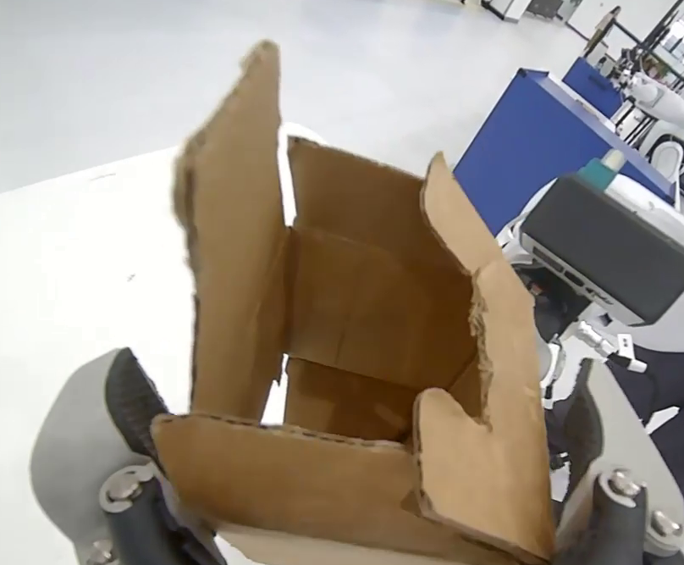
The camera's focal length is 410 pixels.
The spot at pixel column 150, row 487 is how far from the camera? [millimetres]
Approximately 75 millimetres.

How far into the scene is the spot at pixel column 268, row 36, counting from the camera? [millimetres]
It's roughly 2699 millimetres from the lens.

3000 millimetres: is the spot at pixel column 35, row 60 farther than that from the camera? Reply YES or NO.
NO

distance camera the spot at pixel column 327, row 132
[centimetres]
Depth: 221.2 centimetres.

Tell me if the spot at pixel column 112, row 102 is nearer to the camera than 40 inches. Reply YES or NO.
NO

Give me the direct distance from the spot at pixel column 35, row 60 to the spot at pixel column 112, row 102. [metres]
About 0.321 metres.

